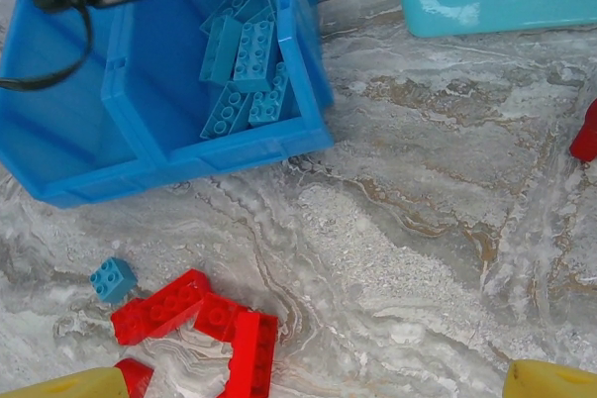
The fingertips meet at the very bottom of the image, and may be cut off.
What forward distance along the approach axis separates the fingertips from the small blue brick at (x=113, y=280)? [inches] About 9.5 in along the axis.
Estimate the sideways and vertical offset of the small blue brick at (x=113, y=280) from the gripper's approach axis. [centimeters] Move the gripper 18.6 cm to the left and 12.0 cm down.
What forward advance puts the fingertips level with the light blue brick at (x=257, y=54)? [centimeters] Something like 31.9 cm.
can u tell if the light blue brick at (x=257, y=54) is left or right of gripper Pretty sure it's left.
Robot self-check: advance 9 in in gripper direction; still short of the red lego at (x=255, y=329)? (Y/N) N.
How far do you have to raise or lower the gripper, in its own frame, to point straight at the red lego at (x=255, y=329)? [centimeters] In gripper coordinates, the vertical correction needed to align with the red lego at (x=255, y=329) is 11.4 cm down.
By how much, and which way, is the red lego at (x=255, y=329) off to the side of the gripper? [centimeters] It's 4.2 cm to the left.
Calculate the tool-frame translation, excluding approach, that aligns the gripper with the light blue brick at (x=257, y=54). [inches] To center the light blue brick at (x=257, y=54) on the tool axis, the gripper moves 1.9 in to the left and 2.8 in up.
